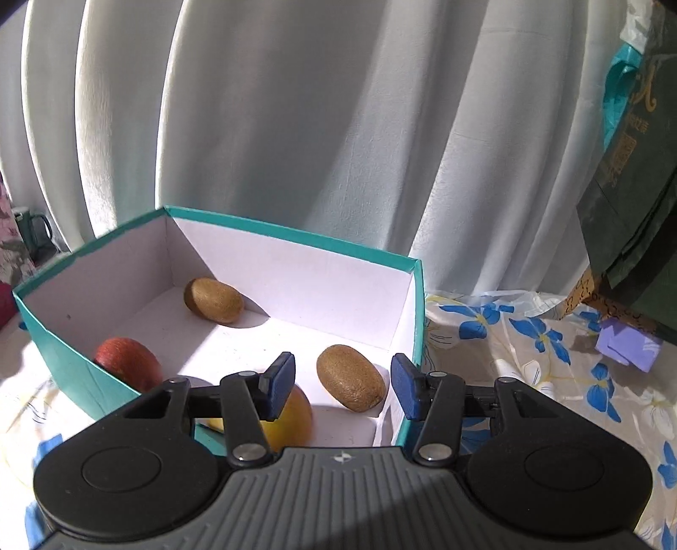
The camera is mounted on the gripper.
Which is nearer to us in this shot, the spot at (149, 320) or the spot at (331, 207)? The spot at (149, 320)
depth from camera for the spot at (298, 375)
In centimetres, please. ~28.0 cm
Camera-to-spot at (309, 342) range in centimetres? ~31.9 cm
